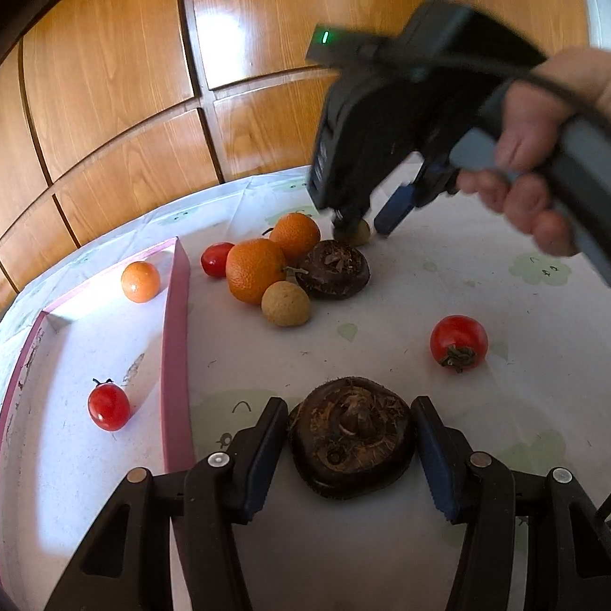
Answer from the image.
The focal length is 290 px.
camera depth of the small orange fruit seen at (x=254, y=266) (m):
0.158
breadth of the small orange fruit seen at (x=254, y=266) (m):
0.040
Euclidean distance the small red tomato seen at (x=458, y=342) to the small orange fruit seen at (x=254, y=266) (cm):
11.7
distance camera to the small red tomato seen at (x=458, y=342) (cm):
12.0
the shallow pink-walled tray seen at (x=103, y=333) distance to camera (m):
0.171
